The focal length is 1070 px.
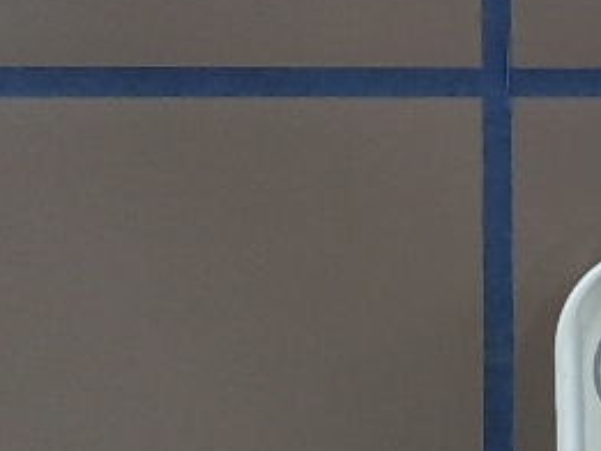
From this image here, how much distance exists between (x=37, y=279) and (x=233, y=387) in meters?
0.07

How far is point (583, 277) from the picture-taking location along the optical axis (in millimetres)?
350

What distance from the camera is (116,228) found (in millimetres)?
360

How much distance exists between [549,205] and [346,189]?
0.222 feet

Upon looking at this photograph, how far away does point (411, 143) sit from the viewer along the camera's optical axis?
353mm

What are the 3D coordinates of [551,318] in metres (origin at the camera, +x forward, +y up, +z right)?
(0.353, -0.032, 0.083)

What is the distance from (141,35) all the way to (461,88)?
0.10 m

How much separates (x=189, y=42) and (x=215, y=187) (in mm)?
48

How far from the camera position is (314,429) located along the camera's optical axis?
359 millimetres

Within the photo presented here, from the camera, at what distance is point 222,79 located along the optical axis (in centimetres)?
35.8

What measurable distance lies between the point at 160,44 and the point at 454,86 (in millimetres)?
97

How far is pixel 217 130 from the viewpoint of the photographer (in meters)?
0.36

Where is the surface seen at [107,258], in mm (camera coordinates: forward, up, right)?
(361, -10, -61)

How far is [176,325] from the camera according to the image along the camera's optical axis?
36.1 centimetres

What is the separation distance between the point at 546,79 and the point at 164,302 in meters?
0.14

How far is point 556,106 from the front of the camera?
350 millimetres

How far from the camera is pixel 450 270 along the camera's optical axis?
1.162 ft

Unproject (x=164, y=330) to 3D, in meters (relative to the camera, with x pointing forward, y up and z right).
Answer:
(0.361, -0.034, -0.043)
